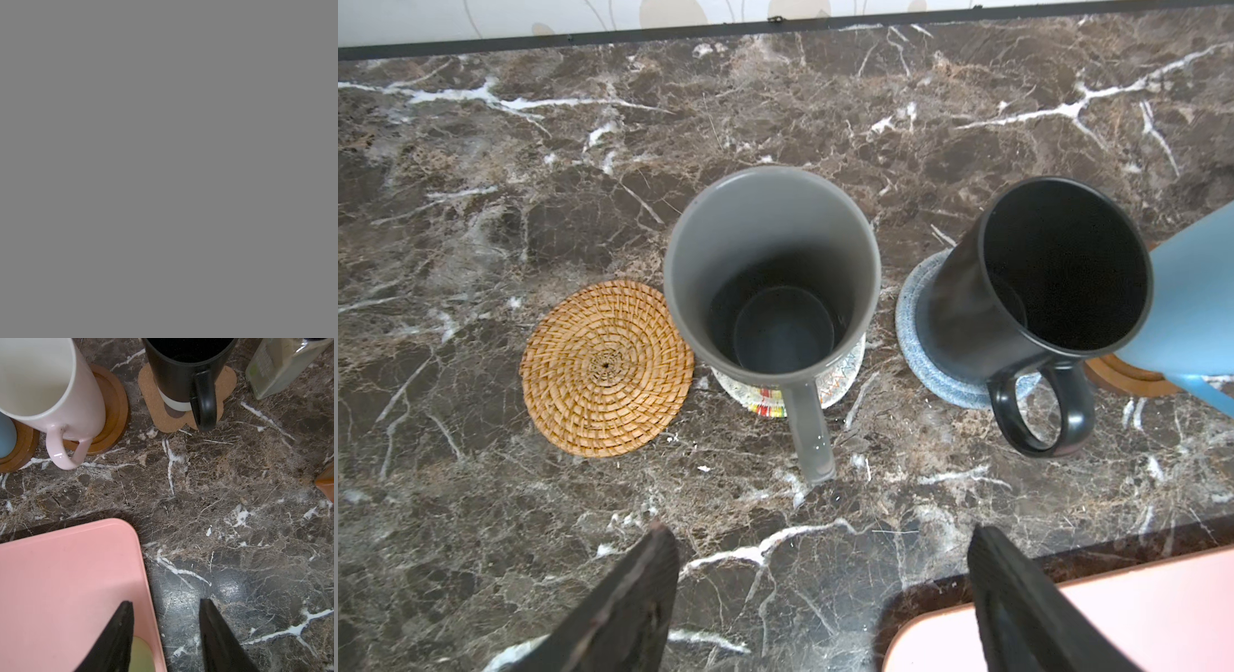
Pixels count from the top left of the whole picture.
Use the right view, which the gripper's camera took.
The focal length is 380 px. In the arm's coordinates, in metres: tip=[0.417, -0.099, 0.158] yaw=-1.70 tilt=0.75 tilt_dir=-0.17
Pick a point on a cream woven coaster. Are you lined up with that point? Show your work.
Cream woven coaster: at (838, 389)
Where the gripper would land, going straight down: (811, 496)
Error right in the image ≈ 0.017 m
Error up in the image ≈ 0.062 m
Image right, in the arm's axes = (cos(yaw), sin(yaw)) = (cos(-1.70), sin(-1.70)) = (-0.129, -0.992)
Image up, in the arm's axes = (-sin(yaw), cos(yaw)) = (0.992, -0.129)
Move = error right · image right + error up · image up = 0.017 · (-0.129, -0.992) + 0.062 · (0.992, -0.129) = (0.059, -0.025) m
Goal = tip + move = (0.417, -0.099) + (0.059, -0.025) = (0.476, -0.124) m
Length of the move = √(0.059² + (-0.025)²) = 0.064 m
Lined up (within 0.02 m)? 0.064 ≥ 0.02, so no
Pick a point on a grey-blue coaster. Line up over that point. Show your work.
Grey-blue coaster: at (920, 343)
Where the gripper would land, going straight down: (811, 496)
Error right in the image ≈ 0.073 m
Error up in the image ≈ 0.090 m
Image right, in the arm's axes = (cos(yaw), sin(yaw)) = (cos(-1.70), sin(-1.70)) = (-0.129, -0.992)
Image up, in the arm's axes = (-sin(yaw), cos(yaw)) = (0.992, -0.129)
Move = error right · image right + error up · image up = 0.073 · (-0.129, -0.992) + 0.090 · (0.992, -0.129) = (0.080, -0.084) m
Goal = tip + move = (0.417, -0.099) + (0.080, -0.084) = (0.497, -0.183) m
Length of the move = √(0.080² + (-0.084)²) = 0.116 m
Lined up to begin with (within 0.02 m)? 0.116 ≥ 0.02, so no
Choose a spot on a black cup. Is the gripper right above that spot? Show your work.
Black cup: at (1049, 272)
Where the gripper would land, going straight down: (811, 496)
Error right in the image ≈ 0.140 m
Error up in the image ≈ 0.120 m
Image right, in the arm's axes = (cos(yaw), sin(yaw)) = (cos(-1.70), sin(-1.70)) = (-0.129, -0.992)
Image up, in the arm's axes = (-sin(yaw), cos(yaw)) = (0.992, -0.129)
Move = error right · image right + error up · image up = 0.140 · (-0.129, -0.992) + 0.120 · (0.992, -0.129) = (0.101, -0.154) m
Goal = tip + move = (0.417, -0.099) + (0.101, -0.154) = (0.518, -0.253) m
Length of the move = √(0.101² + (-0.154)²) = 0.184 m
Lined up (within 0.02 m)? 0.184 ≥ 0.02, so no
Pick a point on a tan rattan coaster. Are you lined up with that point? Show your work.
Tan rattan coaster: at (605, 368)
Where the gripper would land, going straight down: (811, 496)
Error right in the image ≈ -0.134 m
Error up in the image ≈ 0.074 m
Image right, in the arm's axes = (cos(yaw), sin(yaw)) = (cos(-1.70), sin(-1.70)) = (-0.129, -0.992)
Image up, in the arm's axes = (-sin(yaw), cos(yaw)) = (0.992, -0.129)
Move = error right · image right + error up · image up = -0.134 · (-0.129, -0.992) + 0.074 · (0.992, -0.129) = (0.091, 0.123) m
Goal = tip + move = (0.417, -0.099) + (0.091, 0.123) = (0.508, 0.024) m
Length of the move = √(0.091² + 0.123²) = 0.153 m
Lined up (within 0.02 m)? 0.153 ≥ 0.02, so no
